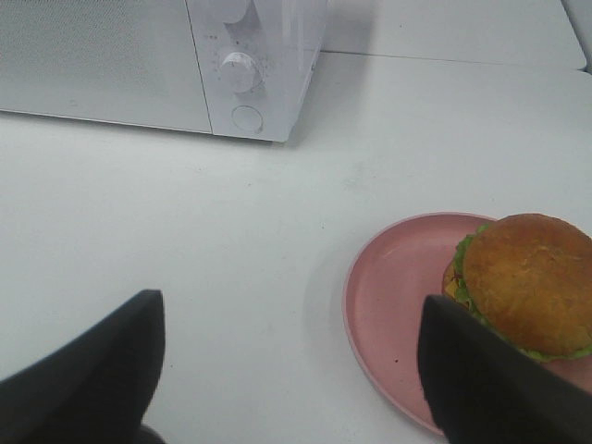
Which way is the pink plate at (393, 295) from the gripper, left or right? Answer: Right.
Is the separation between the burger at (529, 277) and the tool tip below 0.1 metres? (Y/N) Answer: N.
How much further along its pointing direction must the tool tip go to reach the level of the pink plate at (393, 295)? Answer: 0.248 metres.
